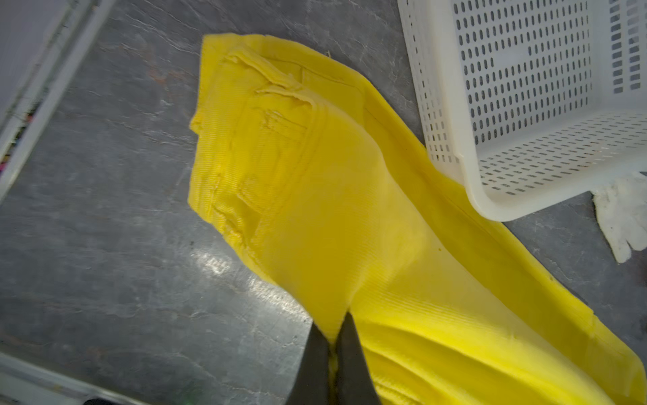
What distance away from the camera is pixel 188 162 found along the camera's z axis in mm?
231

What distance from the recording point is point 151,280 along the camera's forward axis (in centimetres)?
24.0

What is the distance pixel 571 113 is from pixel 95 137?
22.30 inches

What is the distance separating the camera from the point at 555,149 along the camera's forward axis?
26.3cm

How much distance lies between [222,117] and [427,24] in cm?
16.7

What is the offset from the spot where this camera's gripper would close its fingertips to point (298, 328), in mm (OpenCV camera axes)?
(-34, 98, 182)

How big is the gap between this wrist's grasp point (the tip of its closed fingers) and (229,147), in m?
0.151

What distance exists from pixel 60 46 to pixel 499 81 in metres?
0.469

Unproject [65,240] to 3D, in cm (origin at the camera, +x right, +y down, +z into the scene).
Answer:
(-25.4, 3.7, 22.0)

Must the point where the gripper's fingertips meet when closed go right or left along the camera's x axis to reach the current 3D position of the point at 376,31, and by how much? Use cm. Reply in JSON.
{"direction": "right", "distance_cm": 5.6}

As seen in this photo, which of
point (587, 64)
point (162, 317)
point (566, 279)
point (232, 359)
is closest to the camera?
point (162, 317)

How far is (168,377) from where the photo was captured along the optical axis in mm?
256

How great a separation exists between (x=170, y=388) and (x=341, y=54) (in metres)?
0.400

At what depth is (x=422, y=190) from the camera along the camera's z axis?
0.887 ft

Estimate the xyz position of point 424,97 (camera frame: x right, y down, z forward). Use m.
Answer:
(0.105, -0.101, 0.240)

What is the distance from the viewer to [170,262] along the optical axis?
0.241m

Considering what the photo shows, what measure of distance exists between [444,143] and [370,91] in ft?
0.306

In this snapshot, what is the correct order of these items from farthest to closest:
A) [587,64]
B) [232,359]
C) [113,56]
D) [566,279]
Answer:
[566,279], [587,64], [232,359], [113,56]

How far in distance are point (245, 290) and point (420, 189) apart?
232mm

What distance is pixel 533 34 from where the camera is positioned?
283 millimetres

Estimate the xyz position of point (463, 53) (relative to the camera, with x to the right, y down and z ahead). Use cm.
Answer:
(16.3, -16.3, 26.9)

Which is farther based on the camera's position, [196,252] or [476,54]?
[476,54]

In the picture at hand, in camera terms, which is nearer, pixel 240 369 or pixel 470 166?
pixel 470 166

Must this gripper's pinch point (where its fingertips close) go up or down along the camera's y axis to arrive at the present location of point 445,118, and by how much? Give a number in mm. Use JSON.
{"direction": "up", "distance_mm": 108}

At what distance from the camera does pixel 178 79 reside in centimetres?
22.0

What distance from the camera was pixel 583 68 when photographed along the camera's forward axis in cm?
30.5
